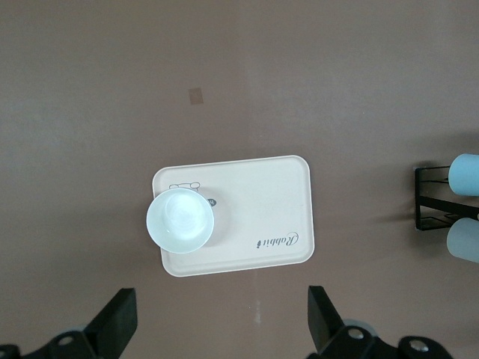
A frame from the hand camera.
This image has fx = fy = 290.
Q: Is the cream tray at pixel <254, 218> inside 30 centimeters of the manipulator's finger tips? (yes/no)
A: no
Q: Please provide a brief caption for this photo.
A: A bowl on a tray beside a rack with cups
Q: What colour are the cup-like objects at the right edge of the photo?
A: The cup-like objects are light blue.
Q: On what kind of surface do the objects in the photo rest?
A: A plain, smooth brownish-grey surface
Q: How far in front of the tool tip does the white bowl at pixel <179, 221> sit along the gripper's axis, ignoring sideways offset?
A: Measured along the approach axis, the fingertips are short of the white bowl at pixel <179, 221> by 39.0 centimeters.
